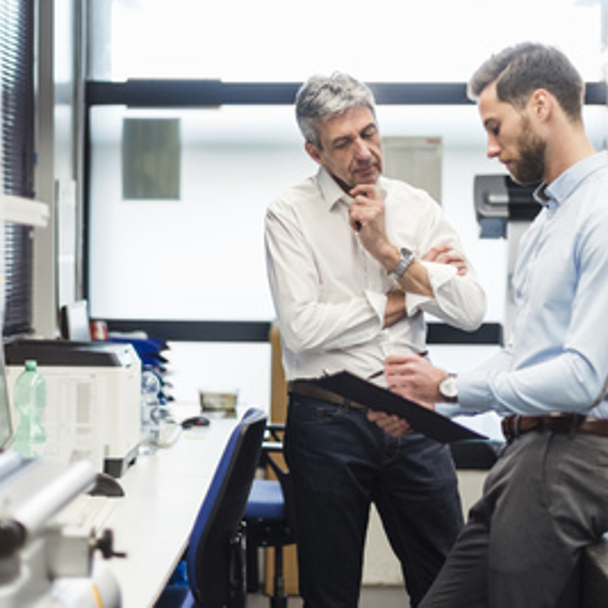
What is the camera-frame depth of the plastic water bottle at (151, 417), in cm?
351.6
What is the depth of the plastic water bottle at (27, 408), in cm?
293.0
